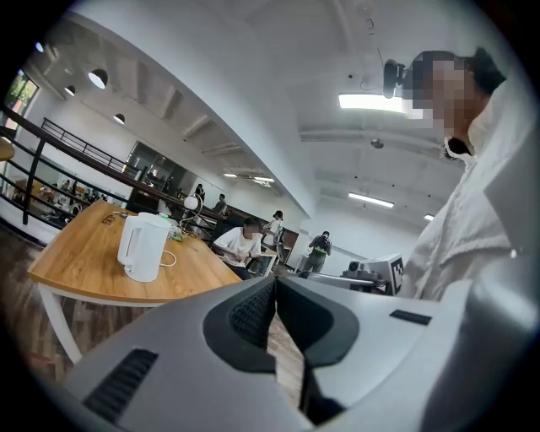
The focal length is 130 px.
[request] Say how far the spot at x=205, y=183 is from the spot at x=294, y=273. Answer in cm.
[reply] 588.7 centimeters
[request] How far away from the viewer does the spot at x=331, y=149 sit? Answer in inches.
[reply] 108.0 inches
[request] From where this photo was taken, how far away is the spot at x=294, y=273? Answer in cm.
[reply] 420.2 centimeters
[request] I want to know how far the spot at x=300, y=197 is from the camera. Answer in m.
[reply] 3.536 meters
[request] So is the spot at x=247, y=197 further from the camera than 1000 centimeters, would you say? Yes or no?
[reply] no
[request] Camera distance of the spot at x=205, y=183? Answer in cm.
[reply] 603.8 centimeters
